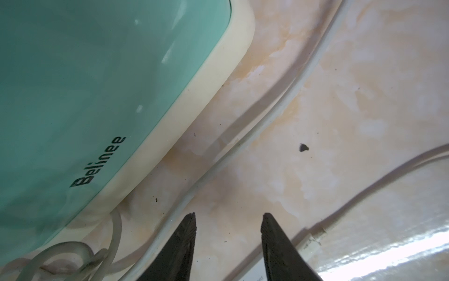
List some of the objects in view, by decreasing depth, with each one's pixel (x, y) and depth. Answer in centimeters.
1. white cable: [175, 212], 14.5 cm
2. white power strip: [255, 271], 12.4 cm
3. white cable: [309, 244], 11.8 cm
4. teal and white appliance: [94, 94], 7.0 cm

